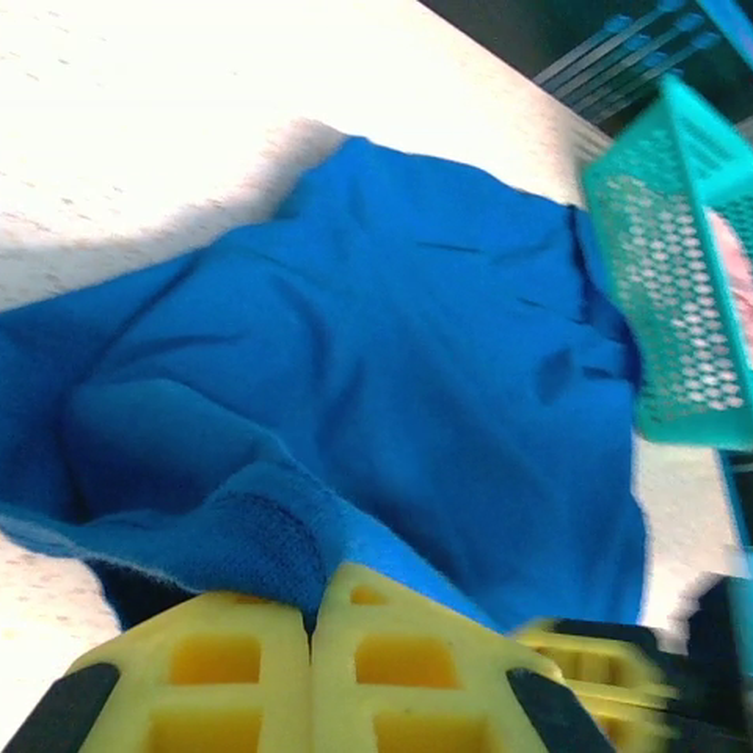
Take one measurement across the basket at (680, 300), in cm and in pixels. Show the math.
Actual span ≈ 31.0 cm
Opposite edges: (658, 95), (743, 449)
Span in pixels = √((743 - 658)² + (449 - 95)²) = 364 px
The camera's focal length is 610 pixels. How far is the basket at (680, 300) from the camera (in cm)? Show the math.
Depth = focal length × actual span / span in pixels = 610 × 31.0 / 364 = 52.0 cm
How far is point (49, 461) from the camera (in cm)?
22.0
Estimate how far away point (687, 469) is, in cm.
59.8
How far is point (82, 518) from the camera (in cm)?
21.8
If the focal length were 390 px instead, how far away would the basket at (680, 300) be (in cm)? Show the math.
Depth = focal length × actual span / span in pixels = 390 × 31.0 / 364 = 33.2 cm
